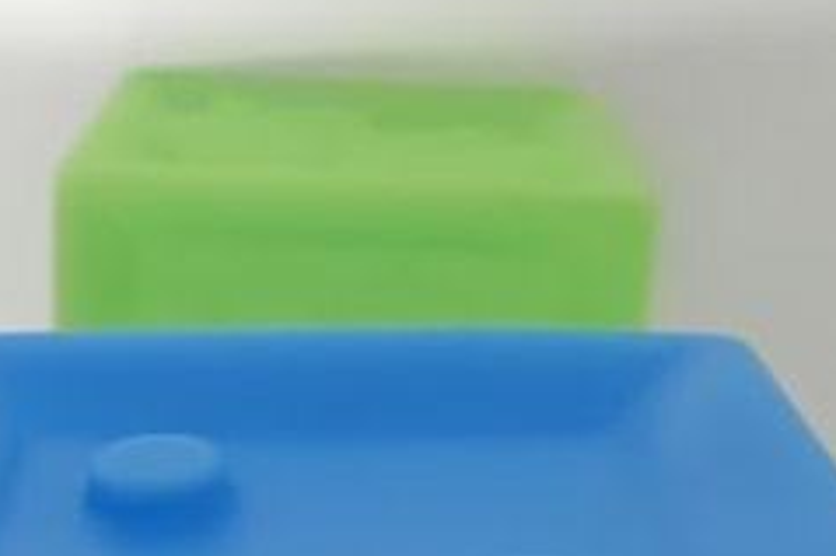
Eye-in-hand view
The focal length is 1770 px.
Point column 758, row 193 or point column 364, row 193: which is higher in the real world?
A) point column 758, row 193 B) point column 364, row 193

B)

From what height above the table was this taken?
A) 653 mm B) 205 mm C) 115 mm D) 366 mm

B)

